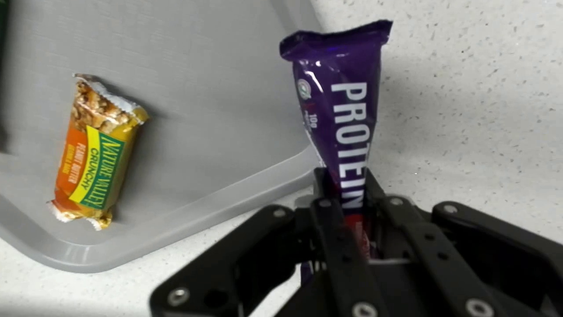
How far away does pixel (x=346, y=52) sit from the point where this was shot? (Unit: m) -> Around 0.111 metres.
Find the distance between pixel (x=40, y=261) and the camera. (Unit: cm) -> It's 28.3 centimetres away.
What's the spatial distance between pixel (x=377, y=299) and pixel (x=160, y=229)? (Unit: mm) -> That's roughly 239 millimetres.
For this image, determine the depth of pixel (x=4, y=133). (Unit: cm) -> It's 23.5 centimetres away.
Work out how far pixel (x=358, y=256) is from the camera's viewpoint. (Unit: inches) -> It's 3.5 inches away.
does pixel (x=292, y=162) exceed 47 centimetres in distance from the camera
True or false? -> False
